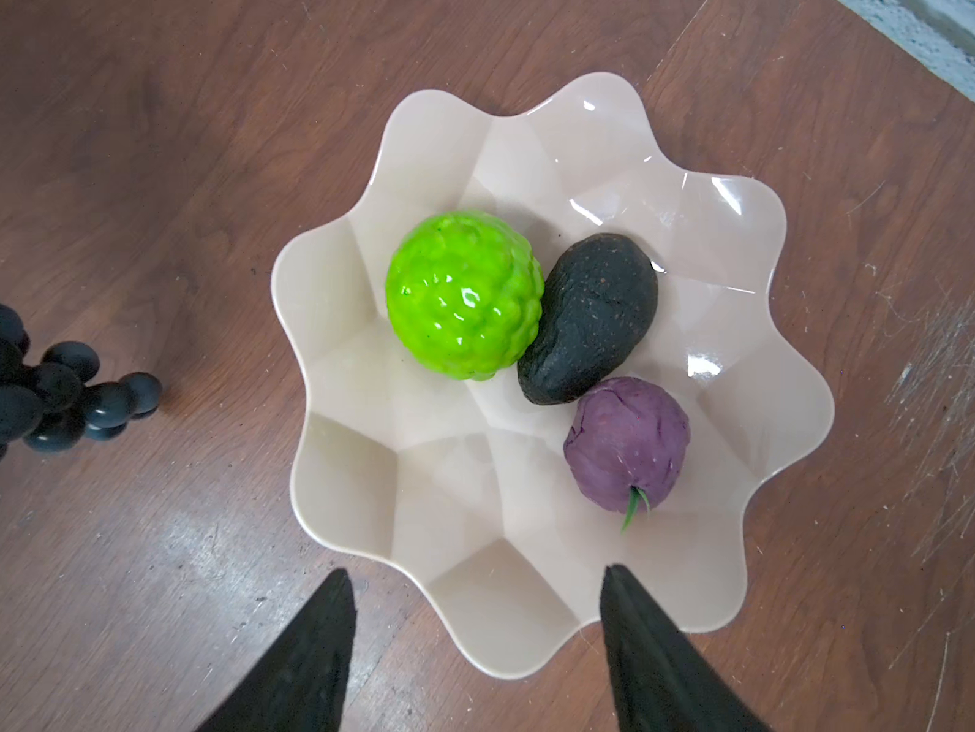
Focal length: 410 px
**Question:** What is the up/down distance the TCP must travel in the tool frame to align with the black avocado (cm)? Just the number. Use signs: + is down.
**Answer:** -1.4

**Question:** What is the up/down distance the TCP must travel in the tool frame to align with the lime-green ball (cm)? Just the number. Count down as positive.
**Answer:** -2.7

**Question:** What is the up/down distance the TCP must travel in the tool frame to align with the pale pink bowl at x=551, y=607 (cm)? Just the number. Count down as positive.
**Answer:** +9.0

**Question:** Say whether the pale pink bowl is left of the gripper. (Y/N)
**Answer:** N.

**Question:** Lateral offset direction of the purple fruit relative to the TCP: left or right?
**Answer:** right

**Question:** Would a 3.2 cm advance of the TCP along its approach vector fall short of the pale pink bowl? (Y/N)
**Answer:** Y.

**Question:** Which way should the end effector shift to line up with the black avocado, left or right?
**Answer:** right

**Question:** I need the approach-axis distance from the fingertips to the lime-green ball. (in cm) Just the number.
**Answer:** 10.2

